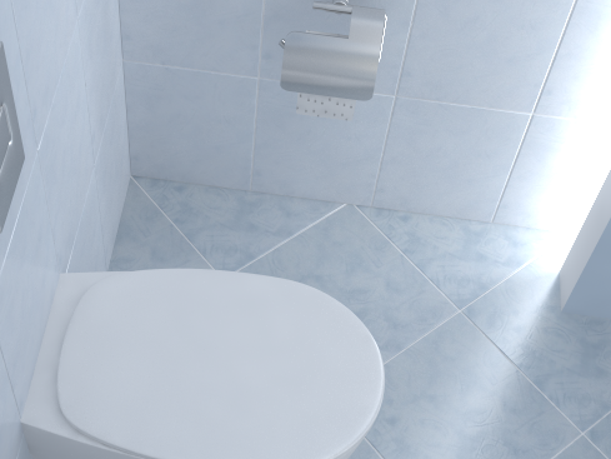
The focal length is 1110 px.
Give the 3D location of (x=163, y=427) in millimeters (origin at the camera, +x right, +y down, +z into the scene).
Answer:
(-203, 281, 1563)

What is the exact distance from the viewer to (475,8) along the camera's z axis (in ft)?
6.14

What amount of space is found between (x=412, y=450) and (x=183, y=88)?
31.3 inches

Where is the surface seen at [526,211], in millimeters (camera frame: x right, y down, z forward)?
(451, -35, 2279)

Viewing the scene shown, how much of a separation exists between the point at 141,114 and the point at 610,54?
873mm

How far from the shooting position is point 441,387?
6.82 feet

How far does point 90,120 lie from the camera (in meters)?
1.81

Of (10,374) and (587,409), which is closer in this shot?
(10,374)

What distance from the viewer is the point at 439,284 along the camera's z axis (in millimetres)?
2217

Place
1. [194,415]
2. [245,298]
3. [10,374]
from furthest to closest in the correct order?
1. [245,298]
2. [194,415]
3. [10,374]

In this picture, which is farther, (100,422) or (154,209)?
(154,209)

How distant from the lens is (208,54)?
201 centimetres

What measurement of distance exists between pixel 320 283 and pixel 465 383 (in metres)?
0.35

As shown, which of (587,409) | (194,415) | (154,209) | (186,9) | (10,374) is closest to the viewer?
(10,374)

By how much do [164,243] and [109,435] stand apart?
0.72 meters

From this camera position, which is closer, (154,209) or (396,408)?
(396,408)

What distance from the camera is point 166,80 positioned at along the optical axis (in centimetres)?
208

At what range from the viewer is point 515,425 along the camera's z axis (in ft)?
6.71

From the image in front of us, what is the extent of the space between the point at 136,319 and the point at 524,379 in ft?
2.68

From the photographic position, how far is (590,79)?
6.47ft

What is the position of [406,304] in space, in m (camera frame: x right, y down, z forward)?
(0.20, 0.15, 2.18)

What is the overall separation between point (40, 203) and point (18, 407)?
0.29 metres

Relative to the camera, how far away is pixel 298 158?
7.27 ft
